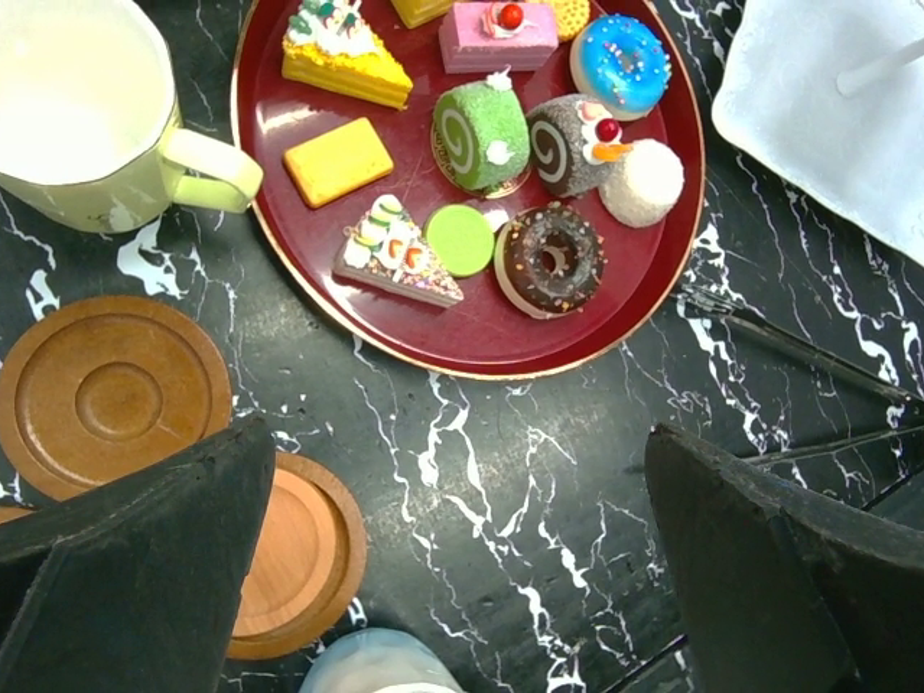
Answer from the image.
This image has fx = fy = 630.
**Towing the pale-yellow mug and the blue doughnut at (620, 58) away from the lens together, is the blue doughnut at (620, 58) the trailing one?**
no

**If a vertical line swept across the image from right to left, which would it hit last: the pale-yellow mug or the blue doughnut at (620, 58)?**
the pale-yellow mug

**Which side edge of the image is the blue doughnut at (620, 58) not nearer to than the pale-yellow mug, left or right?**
left

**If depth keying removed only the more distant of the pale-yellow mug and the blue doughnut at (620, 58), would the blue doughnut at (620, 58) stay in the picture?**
no

